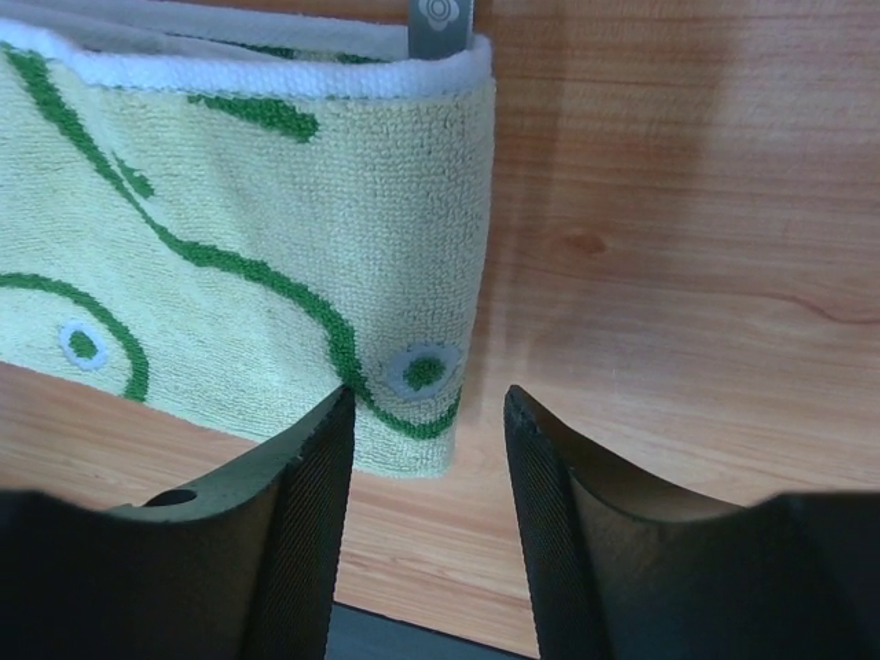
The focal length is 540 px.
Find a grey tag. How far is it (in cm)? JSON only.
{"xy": [442, 24], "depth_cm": 9.9}
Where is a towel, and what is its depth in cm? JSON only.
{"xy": [245, 193], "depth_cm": 10.9}
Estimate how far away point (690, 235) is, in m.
0.116
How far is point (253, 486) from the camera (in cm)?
8.0
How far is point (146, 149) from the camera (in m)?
0.107
